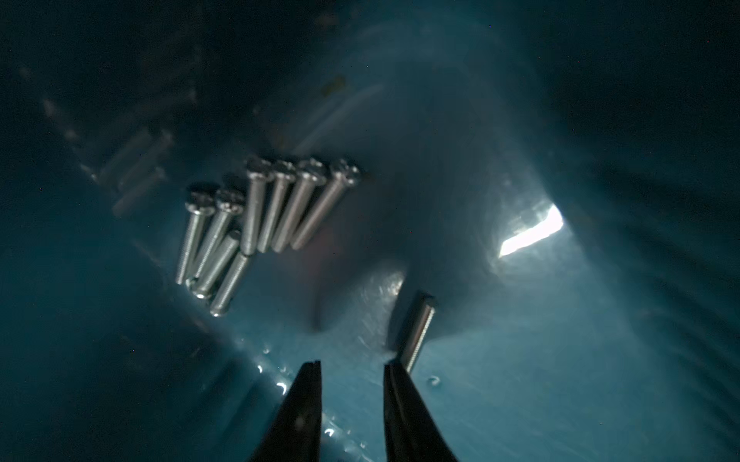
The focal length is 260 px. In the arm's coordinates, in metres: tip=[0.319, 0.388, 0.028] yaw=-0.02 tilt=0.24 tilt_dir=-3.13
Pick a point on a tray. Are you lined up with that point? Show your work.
Tray: at (520, 379)
Going straight down, the gripper lands at: (372, 342)
Offset right in the image ≈ 0.058 m
Offset up in the image ≈ -0.005 m
Image right, in the arm's axes = (cos(yaw), sin(yaw)) = (cos(-0.02), sin(-0.02)) = (1.000, -0.020)
Image up, in the arm's axes = (-sin(yaw), cos(yaw)) = (0.020, 1.000)
Move = offset right × image right + offset up × image up = 0.058 × (1.000, -0.020) + (-0.005) × (0.020, 1.000) = (0.058, -0.006) m
New position = tip + move = (0.319, 0.388) + (0.058, -0.006) = (0.377, 0.382) m
Distance to move = √(0.058² + (-0.006)²) = 0.058 m
Lined up (within 0.02 m)? 0.058 ≥ 0.02, so no
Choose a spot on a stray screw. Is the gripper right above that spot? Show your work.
Stray screw: at (419, 331)
Going straight down, the gripper lands at: (372, 342)
Offset right in the image ≈ 0.018 m
Offset up in the image ≈ 0.010 m
Image right, in the arm's axes = (cos(yaw), sin(yaw)) = (cos(-0.02), sin(-0.02)) = (1.000, -0.020)
Image up, in the arm's axes = (-sin(yaw), cos(yaw)) = (0.020, 1.000)
Move = offset right × image right + offset up × image up = 0.018 × (1.000, -0.020) + 0.010 × (0.020, 1.000) = (0.018, 0.010) m
New position = tip + move = (0.319, 0.388) + (0.018, 0.010) = (0.337, 0.398) m
Distance to move = √(0.018² + 0.010²) = 0.021 m
Lined up (within 0.02 m)? 0.021 ≥ 0.02, so no
